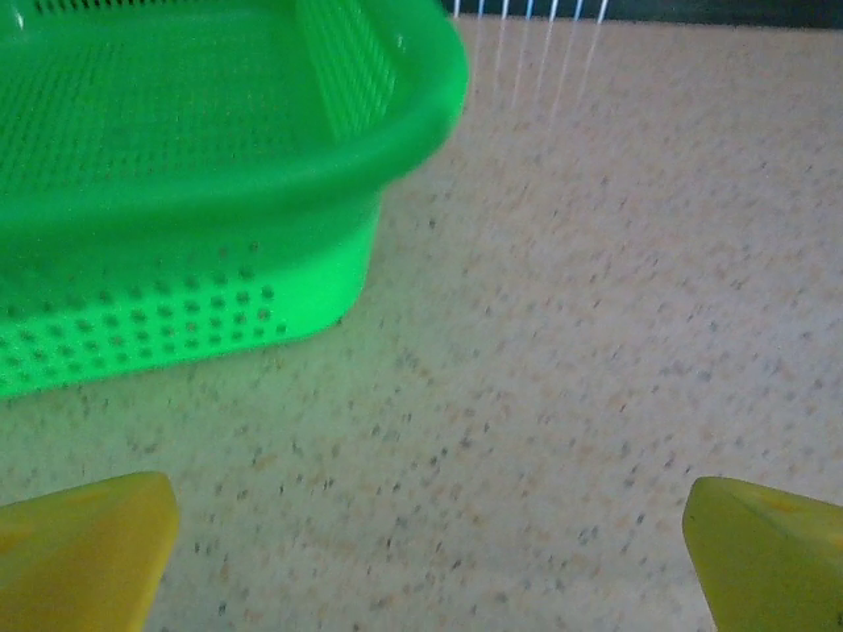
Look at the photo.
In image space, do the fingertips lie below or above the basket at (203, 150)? below
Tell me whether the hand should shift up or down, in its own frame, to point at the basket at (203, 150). up
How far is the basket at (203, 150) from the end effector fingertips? 23.7 cm
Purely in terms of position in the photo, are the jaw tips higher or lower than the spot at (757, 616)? higher
